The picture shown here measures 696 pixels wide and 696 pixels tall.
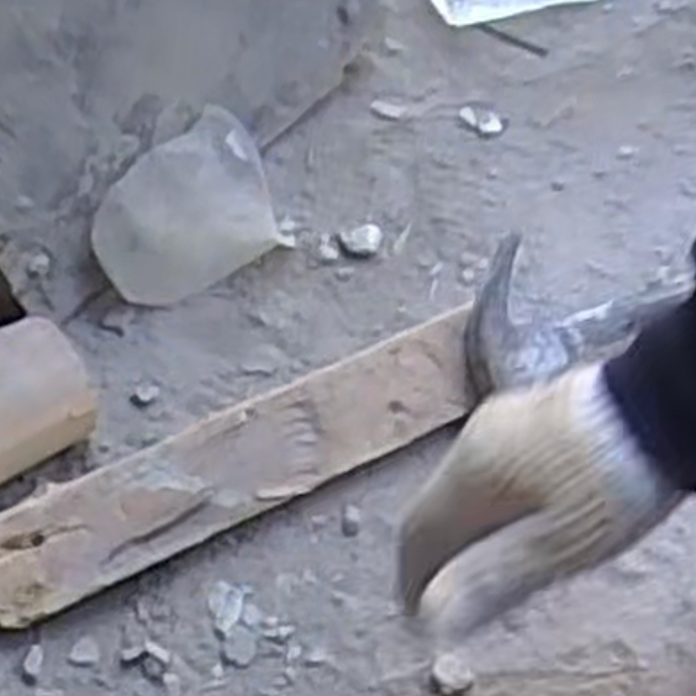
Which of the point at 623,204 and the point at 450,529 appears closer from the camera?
the point at 450,529

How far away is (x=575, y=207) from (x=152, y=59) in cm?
26.6

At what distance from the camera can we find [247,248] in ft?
2.521

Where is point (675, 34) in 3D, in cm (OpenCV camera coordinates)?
(21.8, -20.8, 85.6)

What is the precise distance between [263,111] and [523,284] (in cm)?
19.6

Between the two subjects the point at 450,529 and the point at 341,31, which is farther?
the point at 341,31

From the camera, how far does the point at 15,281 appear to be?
720 mm

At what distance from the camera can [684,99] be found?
826 mm

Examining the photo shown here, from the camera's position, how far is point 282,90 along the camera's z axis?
80.8cm

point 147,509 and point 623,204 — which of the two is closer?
point 147,509

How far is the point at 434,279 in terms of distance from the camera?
0.767 m

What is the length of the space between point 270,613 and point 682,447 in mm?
282

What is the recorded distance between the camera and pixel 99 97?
0.700 m

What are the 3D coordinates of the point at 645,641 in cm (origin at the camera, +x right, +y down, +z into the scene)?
(14.8, 14.6, 64.6)

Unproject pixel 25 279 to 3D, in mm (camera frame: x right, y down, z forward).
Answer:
(-177, -38, 725)

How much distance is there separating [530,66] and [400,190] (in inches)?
5.10

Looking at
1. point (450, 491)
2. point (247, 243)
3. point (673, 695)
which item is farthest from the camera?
point (247, 243)

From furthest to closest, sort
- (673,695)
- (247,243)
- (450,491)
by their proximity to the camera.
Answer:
(247,243) > (673,695) > (450,491)

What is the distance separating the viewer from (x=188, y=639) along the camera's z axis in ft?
2.142

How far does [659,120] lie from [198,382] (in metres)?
0.335

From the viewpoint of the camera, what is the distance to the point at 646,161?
804mm

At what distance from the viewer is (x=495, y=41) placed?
858 mm

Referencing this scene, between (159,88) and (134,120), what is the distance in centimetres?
2.3
